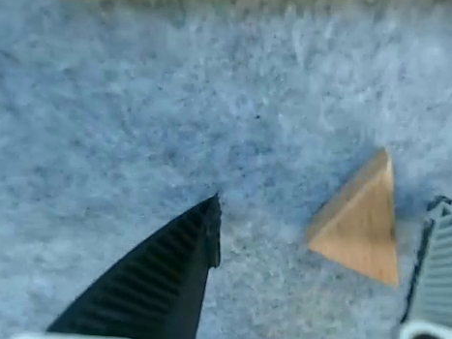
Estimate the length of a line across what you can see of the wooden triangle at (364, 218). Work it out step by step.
True size: about 2.1 cm
Opposite edges: (313, 220), (393, 217)
Apparent size = sqrt((393 - 313)^2 + (220 - 217)^2) = 80 px
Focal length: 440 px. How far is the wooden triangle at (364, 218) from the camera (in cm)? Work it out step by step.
Depth = focal length * true size / apparent size = 440 * 2.1 / 80 = 11.6 cm
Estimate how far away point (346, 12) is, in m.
0.092
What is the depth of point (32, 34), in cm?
9.5
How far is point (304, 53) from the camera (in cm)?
9.7
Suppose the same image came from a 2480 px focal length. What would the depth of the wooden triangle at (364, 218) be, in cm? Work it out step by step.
Depth = focal length * true size / apparent size = 2480 * 2.1 / 80 = 65.1 cm
